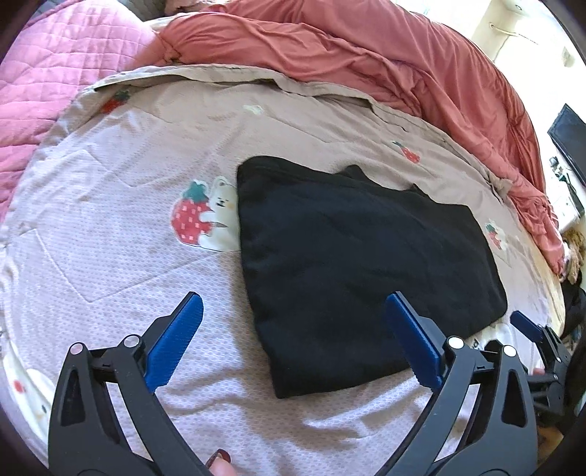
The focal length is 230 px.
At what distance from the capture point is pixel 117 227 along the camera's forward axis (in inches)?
6.70

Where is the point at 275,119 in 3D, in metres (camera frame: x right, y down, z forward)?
(-0.027, -0.186, 0.332)

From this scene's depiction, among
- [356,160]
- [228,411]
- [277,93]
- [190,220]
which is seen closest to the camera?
[228,411]

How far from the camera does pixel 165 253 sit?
0.574ft

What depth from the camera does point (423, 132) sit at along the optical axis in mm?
482

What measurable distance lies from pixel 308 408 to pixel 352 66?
0.628 meters

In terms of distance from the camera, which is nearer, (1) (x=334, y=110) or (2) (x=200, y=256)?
(2) (x=200, y=256)

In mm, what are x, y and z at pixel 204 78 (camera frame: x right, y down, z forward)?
(-160, -283, 317)

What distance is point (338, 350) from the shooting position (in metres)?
0.147

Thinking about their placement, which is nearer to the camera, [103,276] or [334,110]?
[103,276]

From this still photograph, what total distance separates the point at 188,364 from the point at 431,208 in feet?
1.172

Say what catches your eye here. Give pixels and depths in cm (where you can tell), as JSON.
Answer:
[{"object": "dark screen", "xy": [570, 143]}, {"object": "black garment", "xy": [359, 264], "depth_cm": 19.3}, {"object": "printed bed sheet", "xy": [110, 227], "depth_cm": 16.7}, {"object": "pink quilted blanket", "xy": [48, 70]}]

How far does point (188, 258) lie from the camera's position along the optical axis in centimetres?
17.9

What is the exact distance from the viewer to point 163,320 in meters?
0.078

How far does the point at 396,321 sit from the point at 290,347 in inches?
3.03

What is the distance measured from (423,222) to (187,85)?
0.432m

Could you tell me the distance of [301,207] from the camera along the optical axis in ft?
0.683

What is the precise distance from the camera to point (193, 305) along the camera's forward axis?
0.097m
